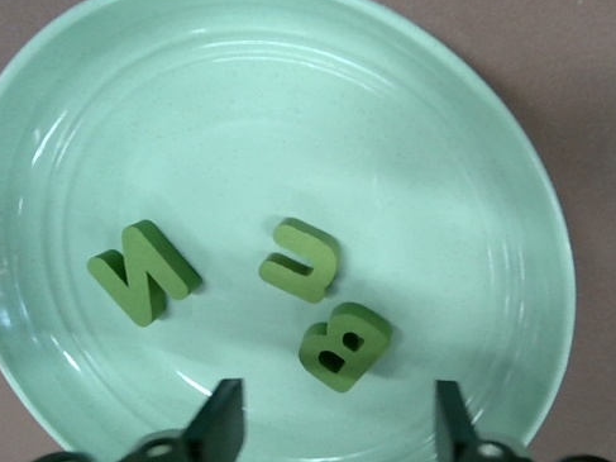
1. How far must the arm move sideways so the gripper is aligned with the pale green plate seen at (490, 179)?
Roughly 1.8 inches to the right.
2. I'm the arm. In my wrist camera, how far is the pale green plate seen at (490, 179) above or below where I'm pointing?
Should be 3.1 inches up.
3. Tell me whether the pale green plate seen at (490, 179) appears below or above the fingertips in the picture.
In the picture, the pale green plate seen at (490, 179) is above the fingertips.
